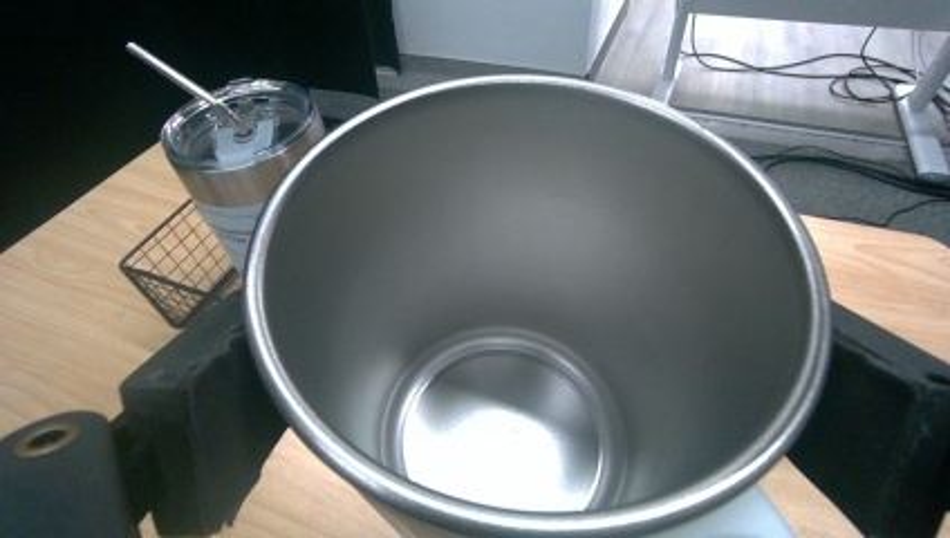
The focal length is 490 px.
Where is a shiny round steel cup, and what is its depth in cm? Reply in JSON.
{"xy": [536, 288], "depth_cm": 12.0}
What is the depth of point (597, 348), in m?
0.117
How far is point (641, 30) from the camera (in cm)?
206.7
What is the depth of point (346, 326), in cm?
9.5
